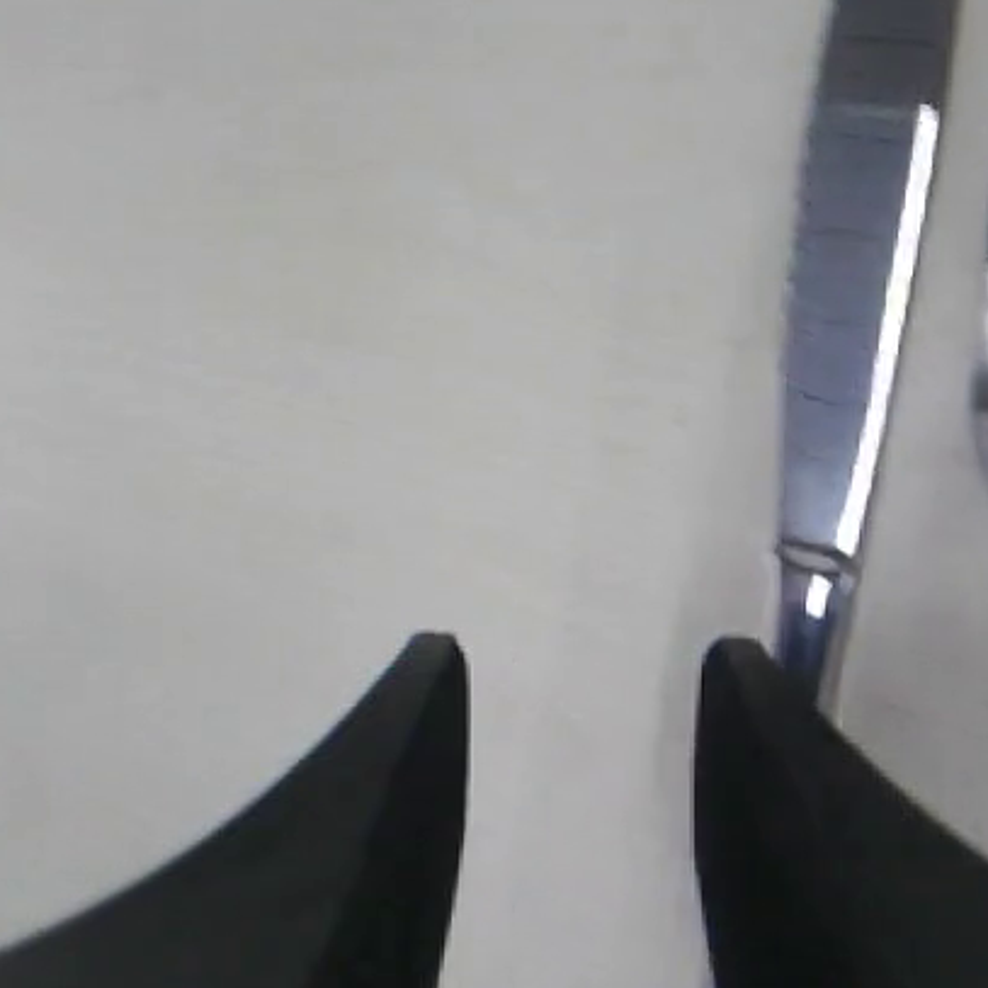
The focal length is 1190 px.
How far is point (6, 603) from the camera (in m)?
0.242
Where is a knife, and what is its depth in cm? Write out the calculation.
Location: (862, 251)
Opposite edges: (789, 275), (911, 296)
Size in pixels = √((911 − 789)² + (296 − 275)²) = 124 px
True size ≈ 1.7 cm
Distance from the camera = focal length × true size ÷ size in pixels = 1190 × 1.7 ÷ 124 = 16.3 cm
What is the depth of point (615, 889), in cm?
18.2
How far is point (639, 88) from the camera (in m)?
0.184
